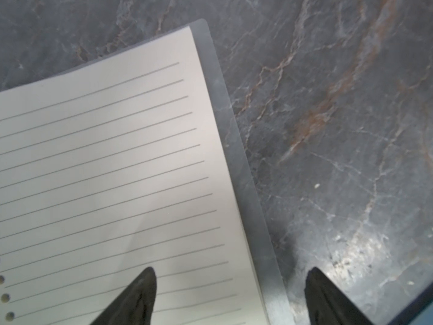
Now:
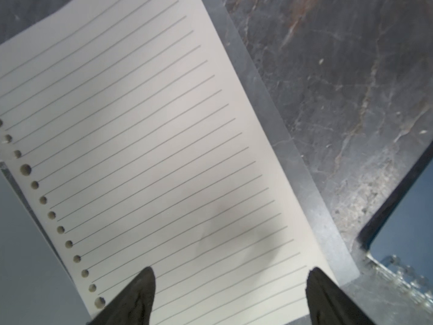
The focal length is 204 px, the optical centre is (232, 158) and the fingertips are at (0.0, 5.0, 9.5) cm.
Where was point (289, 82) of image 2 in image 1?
[281, 198]
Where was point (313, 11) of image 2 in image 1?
[317, 136]
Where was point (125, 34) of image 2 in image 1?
[126, 113]
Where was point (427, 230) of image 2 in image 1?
out of view
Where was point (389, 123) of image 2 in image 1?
[376, 266]
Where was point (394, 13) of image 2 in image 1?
[396, 158]
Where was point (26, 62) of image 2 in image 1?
[18, 115]
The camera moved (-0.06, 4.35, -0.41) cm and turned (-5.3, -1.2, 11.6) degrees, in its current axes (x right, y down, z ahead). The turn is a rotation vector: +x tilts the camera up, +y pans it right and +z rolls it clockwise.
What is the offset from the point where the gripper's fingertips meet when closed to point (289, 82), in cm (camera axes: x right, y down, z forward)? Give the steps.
Same point in image 1: (281, 198)
Lens distortion: small
With the camera's turn undone = (281, 198) rotated by (5.3, 1.2, -11.6) degrees = (290, 168)
Disparity in y = 168 − 82 = 86 px
Pixels from centre = 168 − 158 = 10 px
Depth = (focal length × move down − pixels from centre × move ahead) / disparity = (204 × 4.35 − 10 × (-0.41)) / 86 = (887.4 − (-4.1)) / 86 = 891.5 / 86 = 10.4 cm
Right of the camera ≈ 2.9 cm
Down from the camera ≈ -3.7 cm
Offset = (right, down, depth) − fingertips = (2.9, -3.7, 10.4) − (0.0, 5.0, 9.5) = (2.9, -8.7, 0.9) cm
Between the fingers? no
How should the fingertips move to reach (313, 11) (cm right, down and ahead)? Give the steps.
Same point in image 1: (317, 136)
Lens distortion: small, but non-square pixels can throw off triangulation
Estimated depth ≈ 10.7 cm
Right of the camera ≈ 4.3 cm
Down from the camera ≈ -7.3 cm
Offset = (right, down, depth) − fingertips = (4.3, -7.3, 10.7) − (0.0, 5.0, 9.5) = (4.3, -12.3, 1.2) cm
Between the fingers? no
